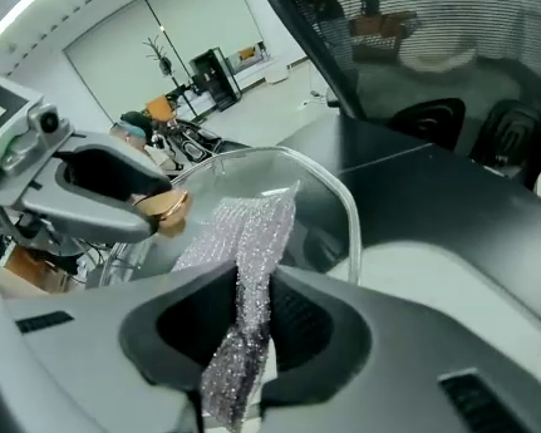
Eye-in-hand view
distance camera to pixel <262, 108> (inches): 90.7
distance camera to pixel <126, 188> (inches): 6.0
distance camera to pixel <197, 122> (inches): 116.2
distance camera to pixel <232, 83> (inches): 109.1
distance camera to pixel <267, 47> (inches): 109.0
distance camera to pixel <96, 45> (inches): 61.5
